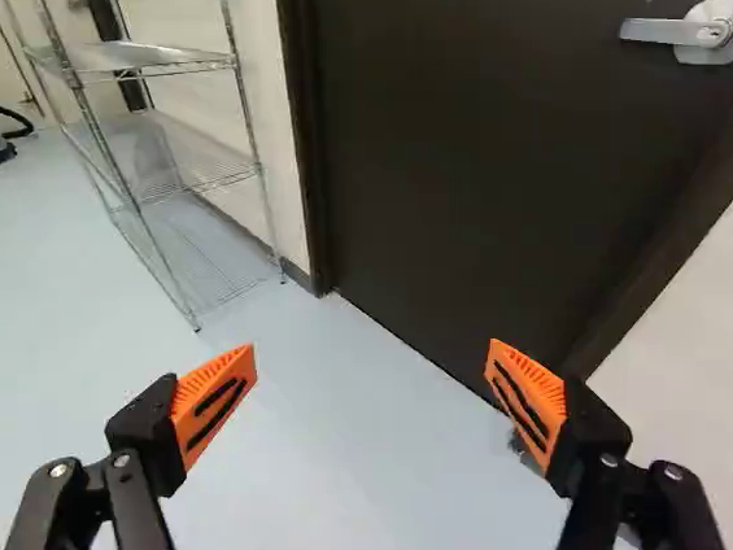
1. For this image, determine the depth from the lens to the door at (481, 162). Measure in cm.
63.7cm.
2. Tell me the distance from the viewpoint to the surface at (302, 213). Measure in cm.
109.6cm.
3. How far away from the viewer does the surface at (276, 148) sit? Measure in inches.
40.0in.
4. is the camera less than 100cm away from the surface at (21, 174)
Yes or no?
No.
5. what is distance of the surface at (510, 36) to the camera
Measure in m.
0.508m.
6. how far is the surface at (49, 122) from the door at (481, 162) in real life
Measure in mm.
4291mm.
